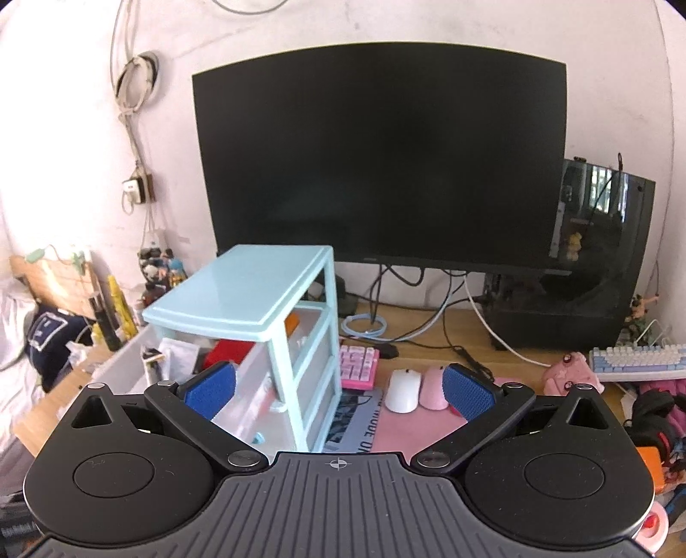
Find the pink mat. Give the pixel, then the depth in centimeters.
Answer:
[412,429], 51.8 centimeters

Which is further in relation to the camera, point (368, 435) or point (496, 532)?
point (368, 435)

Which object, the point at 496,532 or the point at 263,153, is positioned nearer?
the point at 496,532

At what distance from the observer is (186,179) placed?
2.969 feet

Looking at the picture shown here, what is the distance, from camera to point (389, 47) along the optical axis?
0.36 metres

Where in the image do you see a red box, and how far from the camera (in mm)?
(227,352), 344 mm

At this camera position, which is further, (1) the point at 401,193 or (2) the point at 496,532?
(1) the point at 401,193

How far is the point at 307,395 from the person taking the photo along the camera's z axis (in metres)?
0.42

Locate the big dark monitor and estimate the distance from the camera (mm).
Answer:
(382, 162), 456 mm

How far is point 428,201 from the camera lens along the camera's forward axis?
0.47 metres

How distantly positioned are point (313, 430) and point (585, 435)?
0.47m

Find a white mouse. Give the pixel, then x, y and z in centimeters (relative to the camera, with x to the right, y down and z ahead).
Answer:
[403, 389], at (12.1, 19.1, 57.6)

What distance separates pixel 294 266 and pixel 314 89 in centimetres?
27.1

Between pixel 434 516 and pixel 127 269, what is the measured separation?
1.46 meters

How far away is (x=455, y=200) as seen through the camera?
1.502 feet

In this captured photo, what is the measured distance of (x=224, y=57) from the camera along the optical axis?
699 millimetres

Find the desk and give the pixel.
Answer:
(433, 331)

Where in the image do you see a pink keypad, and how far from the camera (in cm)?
[358, 367], 64.5 cm

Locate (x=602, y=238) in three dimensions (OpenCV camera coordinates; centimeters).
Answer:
(58.0, -10.6, 52.8)

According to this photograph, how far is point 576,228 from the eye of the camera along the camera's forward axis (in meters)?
0.55

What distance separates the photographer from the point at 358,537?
3.7 cm

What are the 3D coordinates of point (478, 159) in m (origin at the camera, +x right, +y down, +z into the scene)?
(0.205, -0.188, 0.418)

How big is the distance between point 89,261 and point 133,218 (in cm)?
46.8
